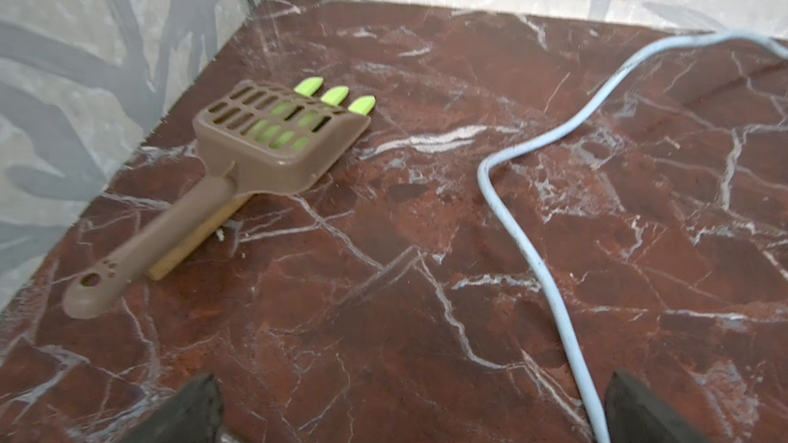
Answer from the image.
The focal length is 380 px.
How should the jaws travel relative to themselves to get to the slotted scoop?
0.086 meters to the left, 0.001 meters up and 0.159 meters forward from the fingertips.
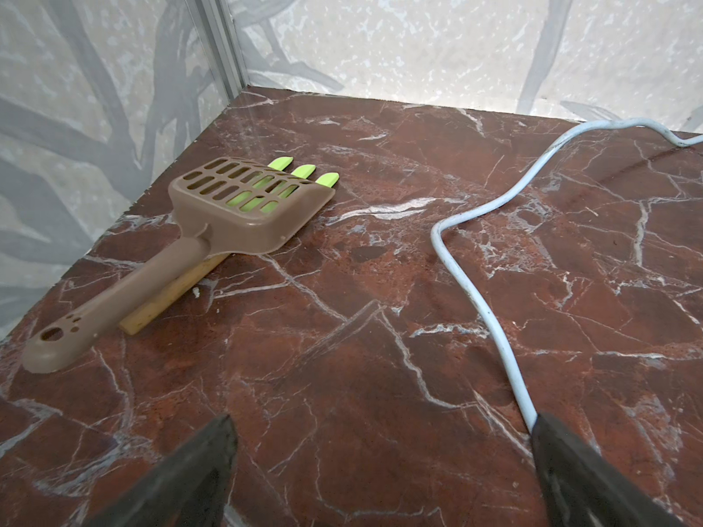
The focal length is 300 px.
How should the jaws travel relative to themselves to get to the slotted scoop?
0.092 meters to the left, 0.031 meters up and 0.127 meters forward from the fingertips.
